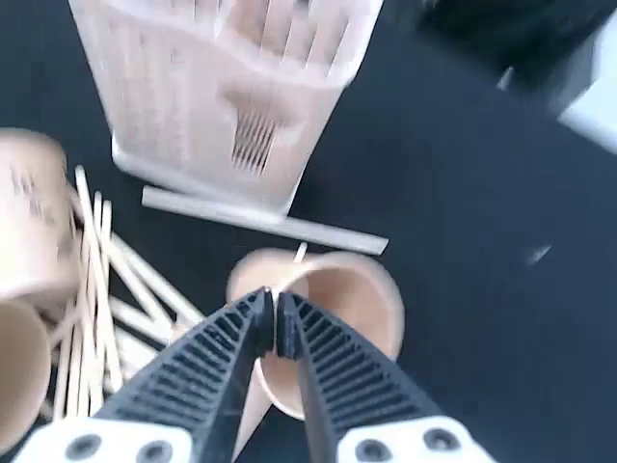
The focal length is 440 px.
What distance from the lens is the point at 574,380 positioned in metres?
0.340

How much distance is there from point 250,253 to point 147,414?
23.3 cm

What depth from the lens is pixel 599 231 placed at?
1.257ft

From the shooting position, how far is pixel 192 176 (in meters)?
0.322

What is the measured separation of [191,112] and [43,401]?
0.192 meters

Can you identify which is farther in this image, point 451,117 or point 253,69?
point 451,117

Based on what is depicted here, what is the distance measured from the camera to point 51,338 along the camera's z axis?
27.0cm

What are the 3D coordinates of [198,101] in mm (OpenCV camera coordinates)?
(-58, -69, 244)

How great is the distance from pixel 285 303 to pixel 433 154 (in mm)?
285

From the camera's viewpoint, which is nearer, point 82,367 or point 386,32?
point 82,367

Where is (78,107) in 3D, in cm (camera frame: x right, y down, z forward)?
(-16.2, -8.5, 31.7)

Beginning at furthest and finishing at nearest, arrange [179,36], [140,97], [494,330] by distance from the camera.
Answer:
[494,330] → [140,97] → [179,36]

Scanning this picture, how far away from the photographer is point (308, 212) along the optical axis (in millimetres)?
332

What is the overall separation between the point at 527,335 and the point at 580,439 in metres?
0.084

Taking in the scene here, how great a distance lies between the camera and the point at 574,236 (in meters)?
0.376

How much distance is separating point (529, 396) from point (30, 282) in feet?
1.132

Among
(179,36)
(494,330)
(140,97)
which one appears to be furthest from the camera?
(494,330)

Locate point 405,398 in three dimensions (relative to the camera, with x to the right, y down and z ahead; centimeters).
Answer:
(2.0, 3.4, 8.6)

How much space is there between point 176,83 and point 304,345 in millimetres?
181

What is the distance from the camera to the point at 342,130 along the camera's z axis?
359mm

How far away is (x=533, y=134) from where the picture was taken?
0.396 metres

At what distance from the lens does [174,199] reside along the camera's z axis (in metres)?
0.314

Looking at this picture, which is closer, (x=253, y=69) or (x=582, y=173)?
(x=253, y=69)
